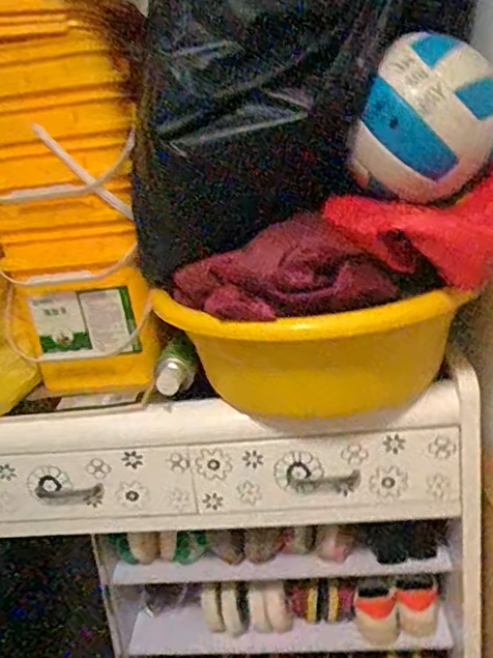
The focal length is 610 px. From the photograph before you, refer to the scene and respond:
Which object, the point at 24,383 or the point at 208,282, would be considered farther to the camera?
the point at 24,383

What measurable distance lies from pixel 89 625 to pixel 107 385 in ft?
1.618

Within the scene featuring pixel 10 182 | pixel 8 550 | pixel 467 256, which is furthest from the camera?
pixel 8 550

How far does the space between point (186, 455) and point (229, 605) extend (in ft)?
1.195

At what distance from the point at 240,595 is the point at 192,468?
327 millimetres

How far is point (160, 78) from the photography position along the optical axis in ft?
2.178

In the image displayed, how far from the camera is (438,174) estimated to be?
2.353 ft

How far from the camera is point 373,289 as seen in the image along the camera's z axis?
2.398 ft

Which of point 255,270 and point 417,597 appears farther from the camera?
point 417,597

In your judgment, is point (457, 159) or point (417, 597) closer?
point (457, 159)

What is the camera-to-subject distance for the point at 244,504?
2.968 ft

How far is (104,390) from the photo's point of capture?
907 millimetres

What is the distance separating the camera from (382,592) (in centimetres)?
106.0

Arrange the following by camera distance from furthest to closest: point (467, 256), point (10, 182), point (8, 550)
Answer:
1. point (8, 550)
2. point (10, 182)
3. point (467, 256)

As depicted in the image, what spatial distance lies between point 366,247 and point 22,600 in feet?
2.821

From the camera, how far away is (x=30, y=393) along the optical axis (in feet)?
3.041

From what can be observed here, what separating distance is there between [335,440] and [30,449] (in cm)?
44.5

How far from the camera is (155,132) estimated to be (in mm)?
696

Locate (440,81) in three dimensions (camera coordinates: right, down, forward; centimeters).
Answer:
(21.8, -27.9, 67.9)

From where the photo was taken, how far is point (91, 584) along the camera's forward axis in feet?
3.451

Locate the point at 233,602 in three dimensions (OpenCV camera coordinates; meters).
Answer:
(-0.023, 0.475, 1.078)

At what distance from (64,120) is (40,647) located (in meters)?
0.930

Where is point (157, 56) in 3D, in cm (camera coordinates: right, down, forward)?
(-9.9, -30.5, 66.6)
